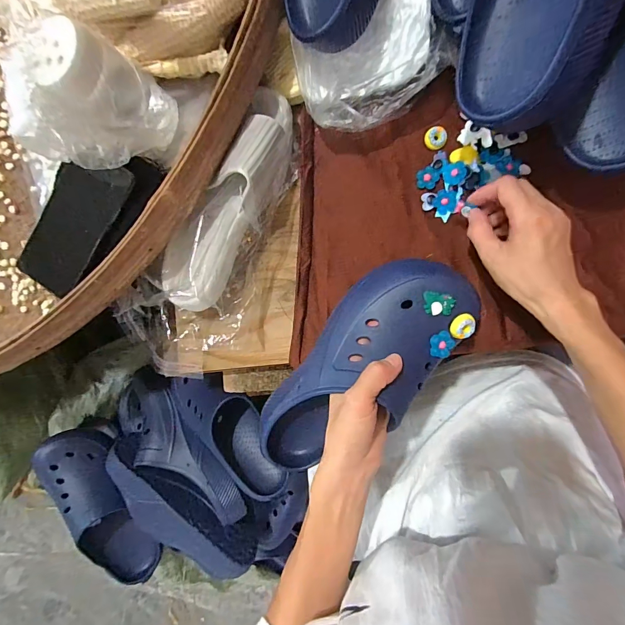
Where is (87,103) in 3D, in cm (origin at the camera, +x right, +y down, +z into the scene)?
(-21.4, -19.8, 34.5)

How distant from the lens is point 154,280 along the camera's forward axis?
43.5cm

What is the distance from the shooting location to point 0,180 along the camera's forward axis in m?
0.48

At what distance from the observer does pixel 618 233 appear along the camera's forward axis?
371mm

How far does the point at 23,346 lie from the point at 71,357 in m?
0.72

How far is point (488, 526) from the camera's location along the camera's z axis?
35.7 cm

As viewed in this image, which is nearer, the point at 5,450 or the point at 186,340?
the point at 186,340

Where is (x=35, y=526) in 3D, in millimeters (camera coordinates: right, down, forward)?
(-1034, 799, 1356)

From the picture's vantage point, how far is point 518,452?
41.4 cm

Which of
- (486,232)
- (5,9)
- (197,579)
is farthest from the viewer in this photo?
(197,579)

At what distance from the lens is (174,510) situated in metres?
0.59

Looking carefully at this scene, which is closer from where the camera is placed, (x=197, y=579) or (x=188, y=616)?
(x=197, y=579)

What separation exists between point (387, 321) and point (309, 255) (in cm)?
14.7

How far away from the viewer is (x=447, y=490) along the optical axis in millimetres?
384

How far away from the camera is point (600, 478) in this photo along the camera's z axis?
0.42 meters

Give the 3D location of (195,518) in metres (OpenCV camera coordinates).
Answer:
(-0.191, 0.338, 0.595)

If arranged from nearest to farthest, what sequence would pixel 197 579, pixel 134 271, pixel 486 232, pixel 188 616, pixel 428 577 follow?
pixel 428 577 → pixel 486 232 → pixel 134 271 → pixel 197 579 → pixel 188 616

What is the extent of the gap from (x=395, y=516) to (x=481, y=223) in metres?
0.32

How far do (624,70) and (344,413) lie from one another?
37.9cm

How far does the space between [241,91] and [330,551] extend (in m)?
0.44

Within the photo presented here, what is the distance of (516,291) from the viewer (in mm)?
321

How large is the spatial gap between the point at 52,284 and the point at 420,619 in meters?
0.47

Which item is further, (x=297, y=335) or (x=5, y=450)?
(x=5, y=450)
